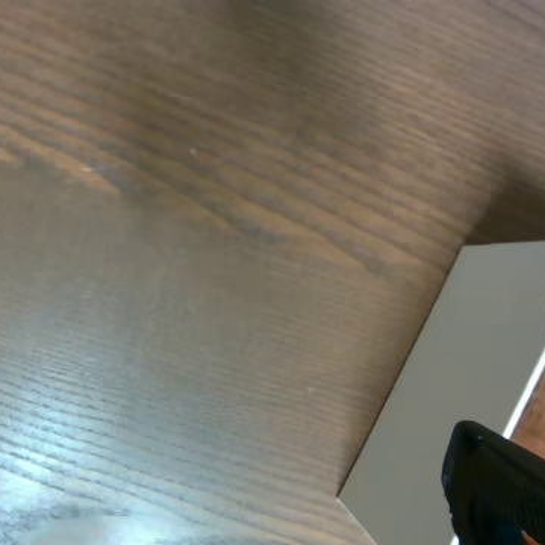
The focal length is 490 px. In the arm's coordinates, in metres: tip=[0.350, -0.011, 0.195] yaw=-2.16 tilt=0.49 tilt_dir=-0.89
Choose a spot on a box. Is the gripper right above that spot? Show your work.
Box: pixel (518, 286)
Going straight down, the gripper lands at: (148, 333)
Offset right in the image ≈ 0.194 m
Offset up in the image ≈ 0.030 m
Image right, in the arm's axes = (cos(yaw), sin(yaw)) = (cos(-2.16), sin(-2.16)) = (-0.556, -0.831)
Image up, in the arm's axes = (-sin(yaw), cos(yaw)) = (0.831, -0.556)
Move = offset right * image right + offset up * image up = 0.194 * (-0.556, -0.831) + 0.030 * (0.831, -0.556) = (-0.083, -0.178) m
Target = tip + move = (0.350, -0.011) + (-0.083, -0.178) = (0.267, -0.189) m
Distance to move = sqrt((-0.083)^2 + (-0.178)^2) = 0.196 m
Lined up (within 0.02 m)? 0.196 >= 0.02, so no
